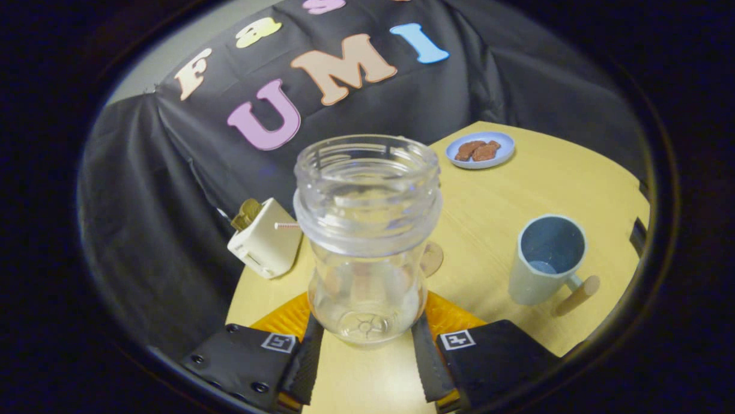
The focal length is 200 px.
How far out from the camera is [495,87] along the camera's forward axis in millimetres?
624

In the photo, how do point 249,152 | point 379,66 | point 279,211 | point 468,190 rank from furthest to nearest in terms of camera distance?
point 249,152
point 379,66
point 279,211
point 468,190

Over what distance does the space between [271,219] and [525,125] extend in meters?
1.244

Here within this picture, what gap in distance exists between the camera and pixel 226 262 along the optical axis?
0.673 meters

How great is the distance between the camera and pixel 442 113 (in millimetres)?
701

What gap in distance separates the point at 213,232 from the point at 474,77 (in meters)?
1.426

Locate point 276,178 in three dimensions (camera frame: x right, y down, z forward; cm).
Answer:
(-37.7, -13.9, 75.0)

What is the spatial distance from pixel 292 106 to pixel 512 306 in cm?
88.3

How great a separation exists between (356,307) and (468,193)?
1.262 feet

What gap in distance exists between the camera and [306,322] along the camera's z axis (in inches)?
3.48

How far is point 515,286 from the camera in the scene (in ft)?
0.521

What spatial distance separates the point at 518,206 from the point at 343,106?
68.8 centimetres

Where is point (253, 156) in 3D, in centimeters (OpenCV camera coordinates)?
(-46.7, -24.0, 68.9)

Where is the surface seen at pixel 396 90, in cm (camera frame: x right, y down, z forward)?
(11.3, -53.3, 65.0)

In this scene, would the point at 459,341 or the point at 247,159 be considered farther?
the point at 247,159

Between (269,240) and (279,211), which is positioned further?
(279,211)

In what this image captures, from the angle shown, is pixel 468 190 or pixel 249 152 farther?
pixel 249 152

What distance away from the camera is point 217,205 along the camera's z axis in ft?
2.435

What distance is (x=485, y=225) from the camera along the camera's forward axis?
0.299m

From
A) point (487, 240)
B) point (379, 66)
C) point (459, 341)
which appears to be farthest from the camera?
point (379, 66)

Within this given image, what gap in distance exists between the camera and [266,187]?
758mm

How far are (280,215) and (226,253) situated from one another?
0.475 metres

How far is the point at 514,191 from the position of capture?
1.040ft
